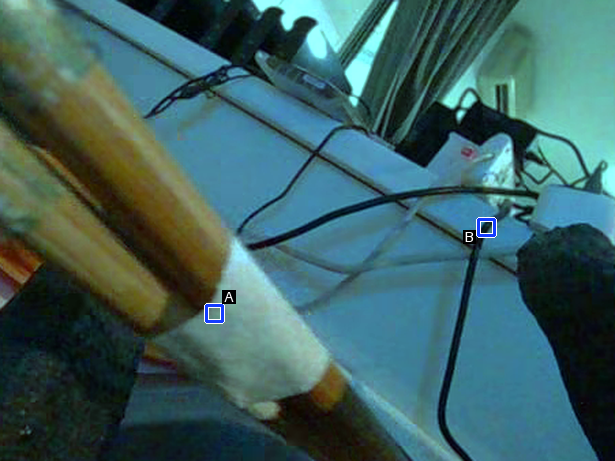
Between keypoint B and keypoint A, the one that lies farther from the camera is keypoint B.
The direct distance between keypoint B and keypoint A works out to 39 centimetres.
